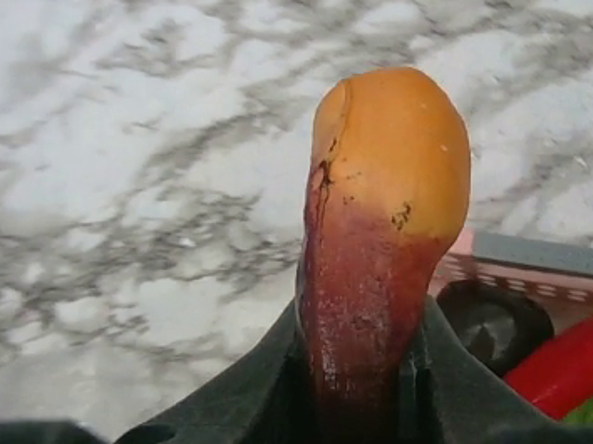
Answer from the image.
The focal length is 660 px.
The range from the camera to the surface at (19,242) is 466 mm.
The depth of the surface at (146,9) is 472 mm.
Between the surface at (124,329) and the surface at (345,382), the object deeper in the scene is the surface at (124,329).
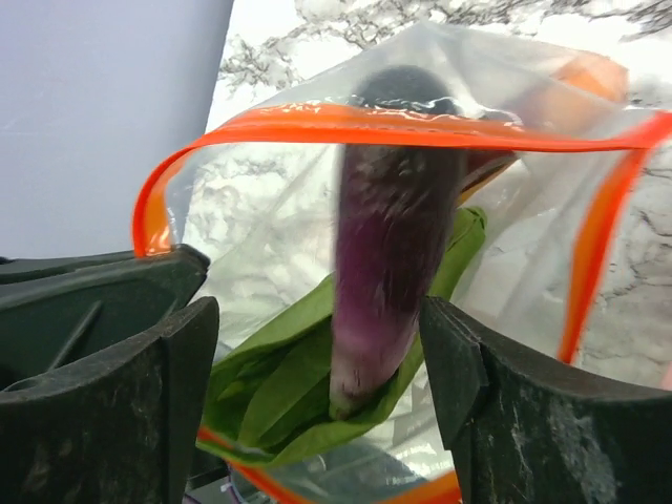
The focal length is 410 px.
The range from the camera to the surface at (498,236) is 318 mm.
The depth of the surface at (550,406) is 62 mm.
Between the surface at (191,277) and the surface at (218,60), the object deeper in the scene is the surface at (218,60).
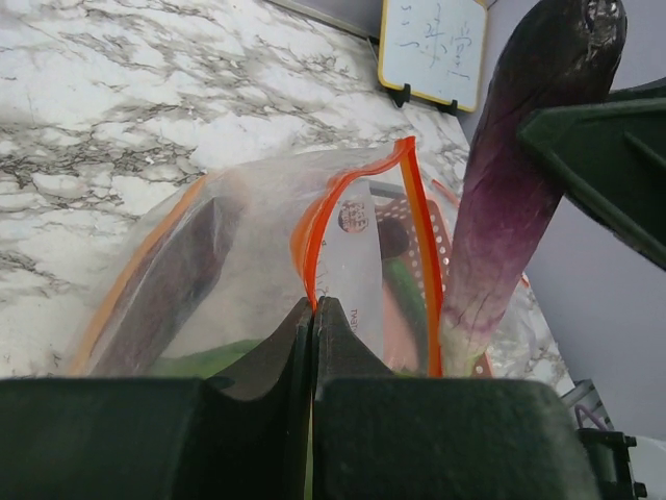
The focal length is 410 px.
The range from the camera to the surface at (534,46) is 146 mm.
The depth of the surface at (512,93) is 154 mm.
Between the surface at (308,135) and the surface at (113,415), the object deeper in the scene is the surface at (308,135).
